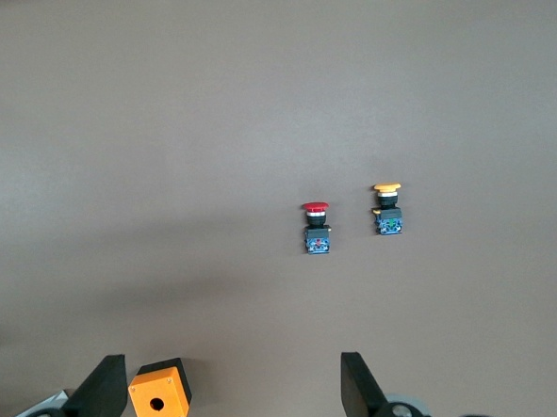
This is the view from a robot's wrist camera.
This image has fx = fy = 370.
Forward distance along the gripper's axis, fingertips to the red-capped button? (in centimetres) 39.3 centimetres
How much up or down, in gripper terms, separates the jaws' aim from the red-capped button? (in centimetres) 4.4 centimetres up
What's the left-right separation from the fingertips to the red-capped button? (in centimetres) 10.1 centimetres right
